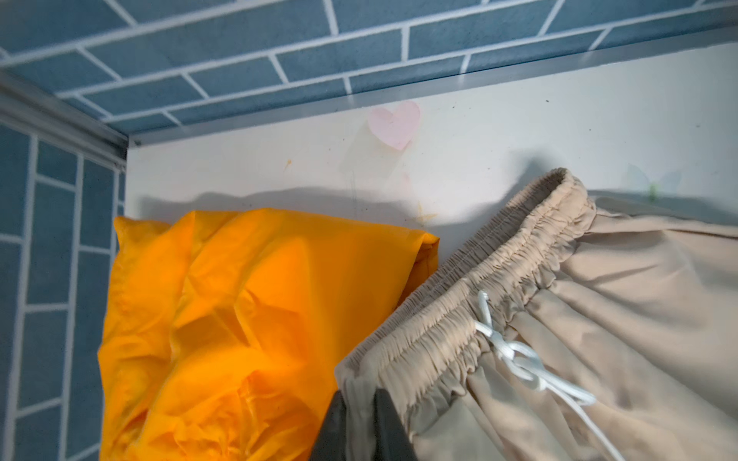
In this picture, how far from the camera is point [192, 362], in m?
about 0.202 m
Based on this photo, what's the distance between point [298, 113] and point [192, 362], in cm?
about 24.7 cm
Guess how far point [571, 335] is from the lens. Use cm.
about 18.4 cm
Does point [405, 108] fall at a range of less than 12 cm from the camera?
no
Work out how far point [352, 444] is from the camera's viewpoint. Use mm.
about 78 mm
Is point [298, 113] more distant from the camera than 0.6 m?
no
